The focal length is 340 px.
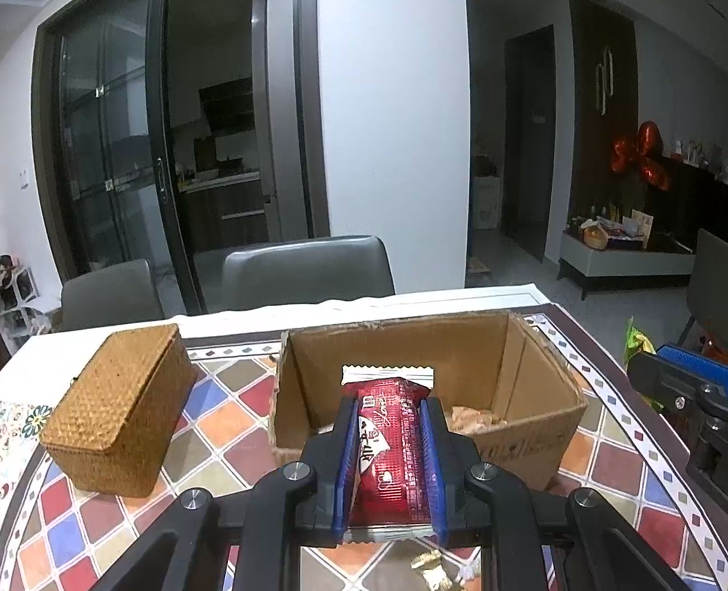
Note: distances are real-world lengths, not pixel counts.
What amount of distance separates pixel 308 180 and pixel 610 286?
2.29 meters

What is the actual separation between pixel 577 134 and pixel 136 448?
8.955 ft

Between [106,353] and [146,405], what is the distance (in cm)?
15.7

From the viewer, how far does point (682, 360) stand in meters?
0.10

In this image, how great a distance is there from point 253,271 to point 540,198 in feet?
8.90

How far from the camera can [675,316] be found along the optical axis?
1.77m

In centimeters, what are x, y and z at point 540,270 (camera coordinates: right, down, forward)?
(144.0, -22.8, 255.7)

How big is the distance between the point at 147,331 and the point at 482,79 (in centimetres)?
369.4

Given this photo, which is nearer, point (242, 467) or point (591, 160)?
point (242, 467)

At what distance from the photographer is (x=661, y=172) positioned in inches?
65.79

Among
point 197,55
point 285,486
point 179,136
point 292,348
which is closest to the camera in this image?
point 285,486

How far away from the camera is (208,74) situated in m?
2.67

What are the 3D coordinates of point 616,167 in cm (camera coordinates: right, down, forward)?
(182.5, -99.6, 189.0)

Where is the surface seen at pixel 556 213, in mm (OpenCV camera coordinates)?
(1518, -680, 2375)

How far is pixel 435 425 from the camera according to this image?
0.300 feet

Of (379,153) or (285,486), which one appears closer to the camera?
(285,486)

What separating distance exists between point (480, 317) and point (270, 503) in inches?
11.95

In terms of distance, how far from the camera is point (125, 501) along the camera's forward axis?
0.29 m

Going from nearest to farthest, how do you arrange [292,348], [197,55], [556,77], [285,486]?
[285,486] < [292,348] < [556,77] < [197,55]

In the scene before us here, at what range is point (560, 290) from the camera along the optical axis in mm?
2215

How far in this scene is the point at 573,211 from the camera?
7.095ft

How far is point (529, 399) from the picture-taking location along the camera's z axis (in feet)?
0.97
